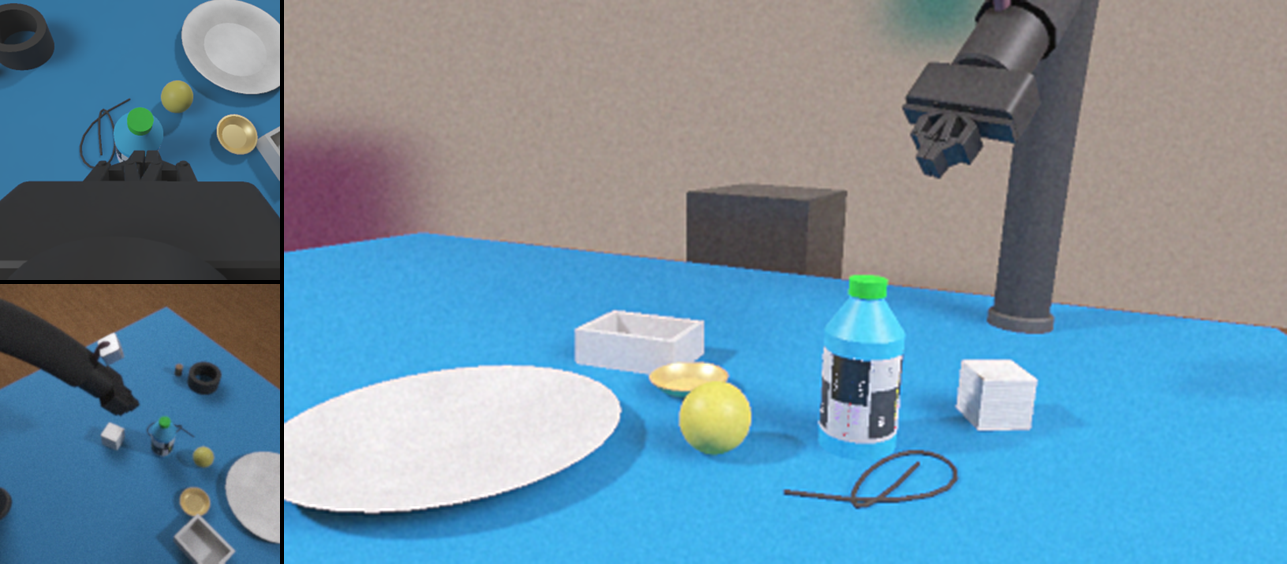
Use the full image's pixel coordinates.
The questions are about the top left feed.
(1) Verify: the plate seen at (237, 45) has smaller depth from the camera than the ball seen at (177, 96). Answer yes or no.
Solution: no
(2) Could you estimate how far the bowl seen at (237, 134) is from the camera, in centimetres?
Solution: Maybe 40.9 centimetres.
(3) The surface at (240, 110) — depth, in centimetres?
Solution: Somewhere near 43.1 centimetres.
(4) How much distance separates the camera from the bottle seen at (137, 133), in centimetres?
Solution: 26.3 centimetres, roughly.
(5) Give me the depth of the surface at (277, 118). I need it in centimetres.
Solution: The depth is 42.9 centimetres.
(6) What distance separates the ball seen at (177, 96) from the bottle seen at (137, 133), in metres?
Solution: They're about 0.143 metres apart.
